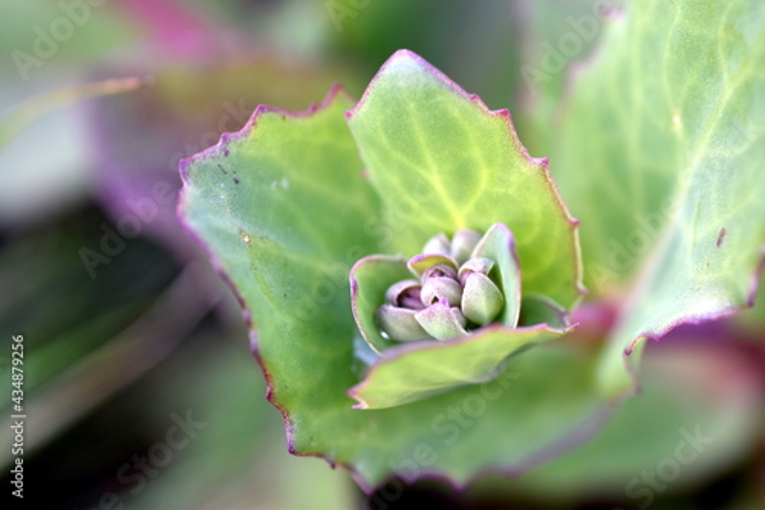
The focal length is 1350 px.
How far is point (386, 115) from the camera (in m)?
0.157
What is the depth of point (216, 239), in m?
0.155
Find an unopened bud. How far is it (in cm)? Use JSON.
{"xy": [400, 323], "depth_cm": 15.8}
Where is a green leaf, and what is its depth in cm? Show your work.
Position in the image: (312, 331)
Edges: (208, 150), (505, 466)
Span in pixels = sqrt((505 - 208)**2 + (466 - 150)**2) = 434 px
Actual span ~ 5.5 cm
Depth = focal length * actual span / span in pixels = 1350 * 5.5 / 434 = 17.1 cm
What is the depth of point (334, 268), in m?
0.172
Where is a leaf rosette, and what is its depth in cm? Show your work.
Position in the image: (383, 247)
Edges: (273, 109), (533, 461)
Span in pixels = sqrt((533 - 273)**2 + (461 - 109)**2) = 438 px
Actual span ~ 5.3 cm
Depth = focal length * actual span / span in pixels = 1350 * 5.3 / 438 = 16.3 cm
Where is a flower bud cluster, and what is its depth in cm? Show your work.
Position in the image: (442, 293)
Edges: (384, 334), (490, 259)
Span in pixels = sqrt((490 - 384)**2 + (334 - 259)**2) = 130 px
Actual span ~ 1.5 cm
Depth = focal length * actual span / span in pixels = 1350 * 1.5 / 130 = 15.6 cm
